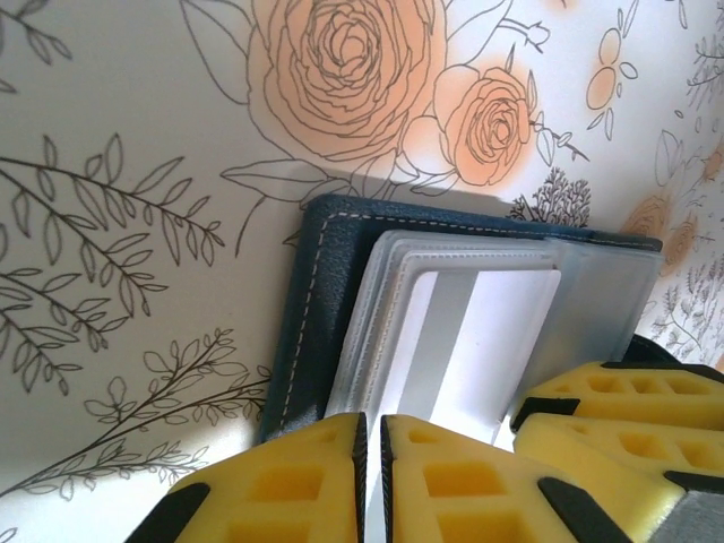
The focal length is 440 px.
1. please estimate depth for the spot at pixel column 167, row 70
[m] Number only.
0.062
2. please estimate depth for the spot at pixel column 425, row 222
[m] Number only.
0.097
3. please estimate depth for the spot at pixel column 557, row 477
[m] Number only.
0.062
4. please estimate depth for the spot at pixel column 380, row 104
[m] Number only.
0.083
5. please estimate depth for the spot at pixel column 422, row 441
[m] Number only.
0.078
